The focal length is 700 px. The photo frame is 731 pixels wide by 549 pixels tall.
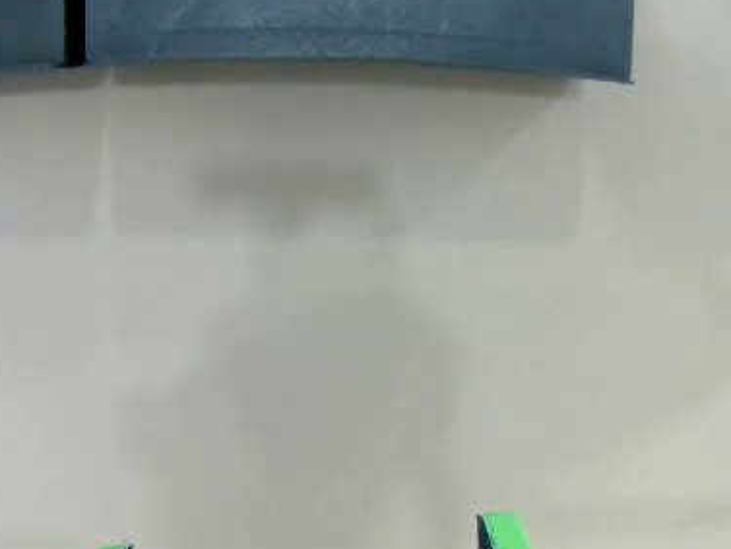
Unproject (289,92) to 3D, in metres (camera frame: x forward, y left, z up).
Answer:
(0.314, 0.033, 0.084)

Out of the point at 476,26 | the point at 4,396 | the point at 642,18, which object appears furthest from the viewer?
the point at 642,18

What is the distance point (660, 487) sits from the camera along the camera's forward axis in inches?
13.39

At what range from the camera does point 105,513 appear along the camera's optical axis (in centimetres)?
31.2

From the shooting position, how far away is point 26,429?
30.7 centimetres

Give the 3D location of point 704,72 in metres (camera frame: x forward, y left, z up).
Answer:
(0.335, -0.180, 0.110)

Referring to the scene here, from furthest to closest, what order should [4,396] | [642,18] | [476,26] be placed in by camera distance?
[642,18], [4,396], [476,26]

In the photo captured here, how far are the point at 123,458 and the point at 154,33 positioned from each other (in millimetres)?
194

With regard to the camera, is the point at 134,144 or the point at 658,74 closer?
the point at 134,144

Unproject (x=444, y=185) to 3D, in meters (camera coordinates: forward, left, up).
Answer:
(0.323, -0.037, 0.041)

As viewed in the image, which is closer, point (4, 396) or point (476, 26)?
point (476, 26)

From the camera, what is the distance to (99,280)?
309 millimetres

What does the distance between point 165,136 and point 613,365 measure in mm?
240

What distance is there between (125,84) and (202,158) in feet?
0.17

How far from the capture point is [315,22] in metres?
0.25

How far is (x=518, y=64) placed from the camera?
26.1cm

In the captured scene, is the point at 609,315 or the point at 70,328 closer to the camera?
the point at 70,328

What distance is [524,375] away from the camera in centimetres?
33.0

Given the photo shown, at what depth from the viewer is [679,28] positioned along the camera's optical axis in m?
0.33

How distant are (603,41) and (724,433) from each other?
0.714 feet

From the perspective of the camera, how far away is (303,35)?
25.1cm

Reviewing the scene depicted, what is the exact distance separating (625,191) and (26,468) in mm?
325

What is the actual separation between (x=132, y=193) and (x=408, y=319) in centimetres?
13.9
